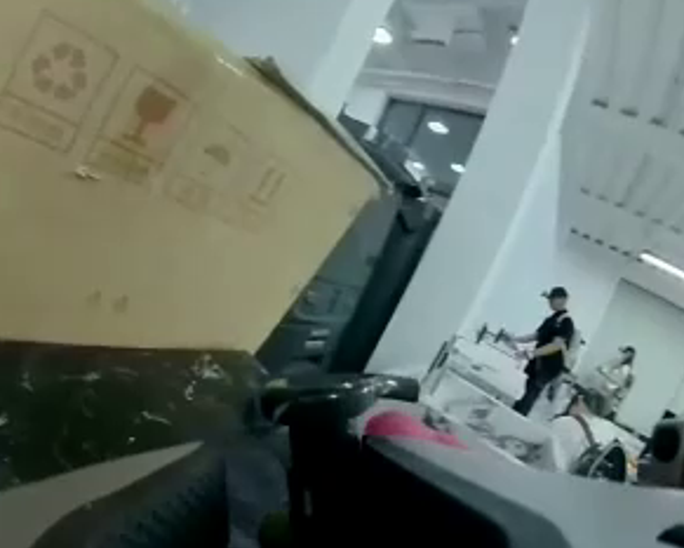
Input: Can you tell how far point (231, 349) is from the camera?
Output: Approx. 41cm.
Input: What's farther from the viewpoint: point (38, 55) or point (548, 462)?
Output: Point (548, 462).
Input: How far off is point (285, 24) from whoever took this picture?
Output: Approx. 65cm.
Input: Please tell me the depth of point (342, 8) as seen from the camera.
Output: Approx. 58cm.
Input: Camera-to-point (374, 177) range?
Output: Approx. 42cm.
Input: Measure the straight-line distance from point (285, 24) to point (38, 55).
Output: Approx. 66cm.
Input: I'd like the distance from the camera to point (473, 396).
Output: Approx. 108cm.
